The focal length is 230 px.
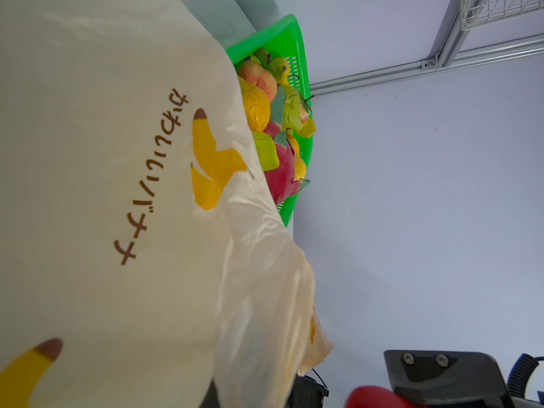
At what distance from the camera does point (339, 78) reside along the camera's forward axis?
759 mm

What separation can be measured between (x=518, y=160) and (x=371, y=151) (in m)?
0.322

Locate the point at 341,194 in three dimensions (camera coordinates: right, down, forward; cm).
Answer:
(22.3, -3.1, 79.0)

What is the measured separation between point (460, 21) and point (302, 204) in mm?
550

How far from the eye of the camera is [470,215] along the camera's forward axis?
672 mm

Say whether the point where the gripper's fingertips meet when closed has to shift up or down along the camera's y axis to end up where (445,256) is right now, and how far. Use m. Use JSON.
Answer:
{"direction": "down", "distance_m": 0.086}

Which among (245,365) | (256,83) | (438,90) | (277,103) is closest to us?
(245,365)

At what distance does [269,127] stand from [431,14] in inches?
18.53

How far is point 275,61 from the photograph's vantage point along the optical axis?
342mm

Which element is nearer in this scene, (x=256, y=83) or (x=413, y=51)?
(x=256, y=83)

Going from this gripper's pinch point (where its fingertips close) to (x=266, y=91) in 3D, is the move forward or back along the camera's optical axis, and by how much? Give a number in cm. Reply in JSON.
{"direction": "forward", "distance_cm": 20.3}

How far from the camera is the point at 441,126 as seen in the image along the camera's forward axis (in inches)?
27.09

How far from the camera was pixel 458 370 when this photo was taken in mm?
174

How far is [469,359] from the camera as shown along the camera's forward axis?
18.1cm

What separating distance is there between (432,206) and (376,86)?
1.209ft

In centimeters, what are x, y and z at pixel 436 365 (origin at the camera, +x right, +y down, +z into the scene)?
(11.8, 10.9, 18.3)

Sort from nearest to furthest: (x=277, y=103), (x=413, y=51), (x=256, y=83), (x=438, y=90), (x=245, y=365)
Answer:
(x=245, y=365)
(x=256, y=83)
(x=277, y=103)
(x=413, y=51)
(x=438, y=90)

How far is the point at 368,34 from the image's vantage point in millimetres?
564

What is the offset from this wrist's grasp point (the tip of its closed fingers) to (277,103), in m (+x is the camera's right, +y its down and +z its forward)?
(0.019, -0.193, 0.257)

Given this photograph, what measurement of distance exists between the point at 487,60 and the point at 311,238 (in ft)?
2.080

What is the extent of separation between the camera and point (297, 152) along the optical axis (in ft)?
1.619

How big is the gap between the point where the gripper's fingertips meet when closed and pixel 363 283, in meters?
0.764

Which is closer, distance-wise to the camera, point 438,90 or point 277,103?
point 277,103

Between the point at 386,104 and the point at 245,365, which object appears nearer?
the point at 245,365

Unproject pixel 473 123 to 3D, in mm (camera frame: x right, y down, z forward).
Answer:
(521, -198, 664)

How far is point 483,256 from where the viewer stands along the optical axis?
2.178 ft

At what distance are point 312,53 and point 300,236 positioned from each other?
53.3cm
